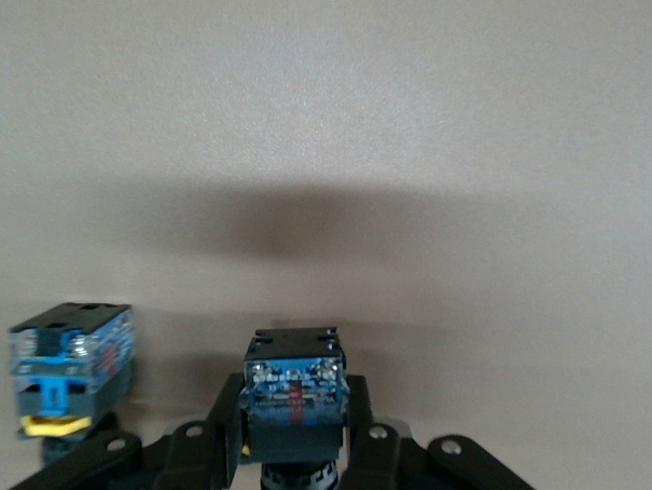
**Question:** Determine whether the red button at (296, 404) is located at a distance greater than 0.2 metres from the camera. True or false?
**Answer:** False.

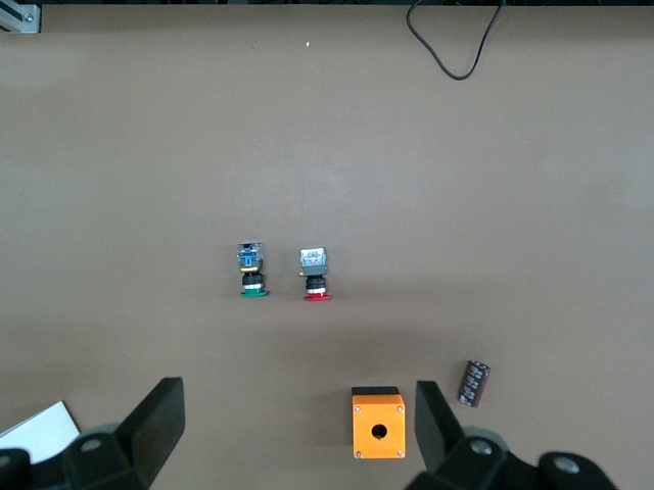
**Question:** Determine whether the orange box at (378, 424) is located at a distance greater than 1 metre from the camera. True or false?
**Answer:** False.

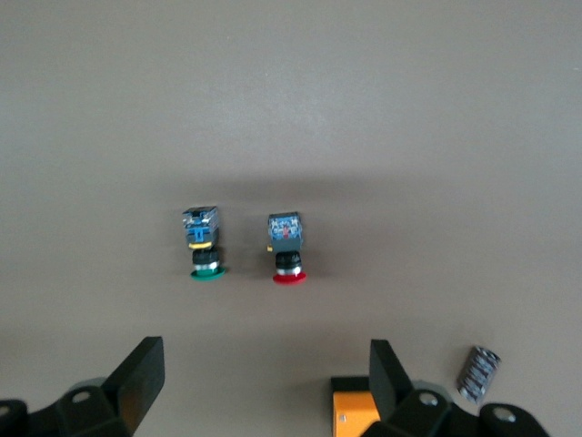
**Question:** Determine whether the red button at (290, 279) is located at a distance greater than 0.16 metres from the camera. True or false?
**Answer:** True.

